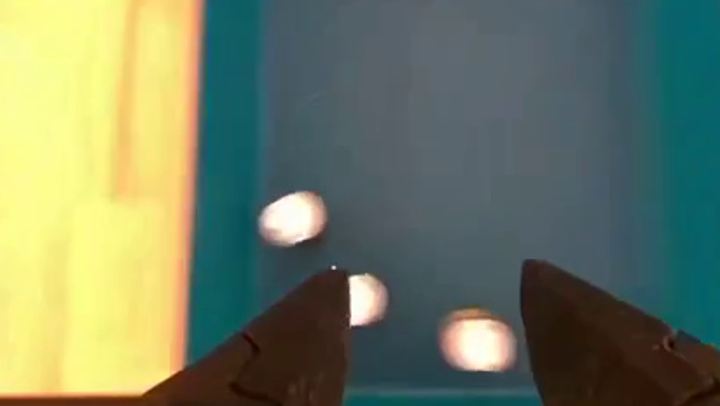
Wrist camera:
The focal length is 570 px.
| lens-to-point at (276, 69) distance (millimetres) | 272 |
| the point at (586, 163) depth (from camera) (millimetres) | 256 |
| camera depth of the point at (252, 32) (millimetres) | 273 |
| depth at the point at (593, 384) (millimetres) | 75 |
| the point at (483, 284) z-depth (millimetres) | 252 |
